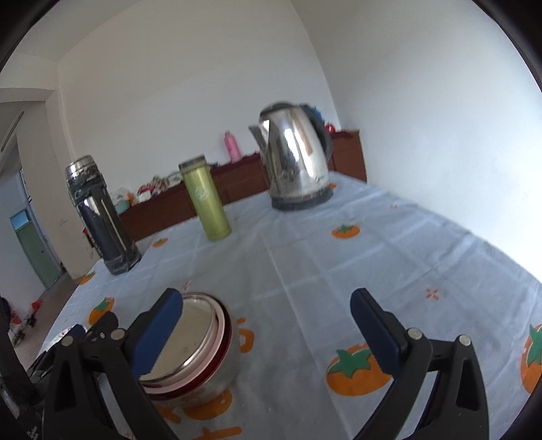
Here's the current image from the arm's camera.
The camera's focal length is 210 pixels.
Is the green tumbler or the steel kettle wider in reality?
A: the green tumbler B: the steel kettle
B
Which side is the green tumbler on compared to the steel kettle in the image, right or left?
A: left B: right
A
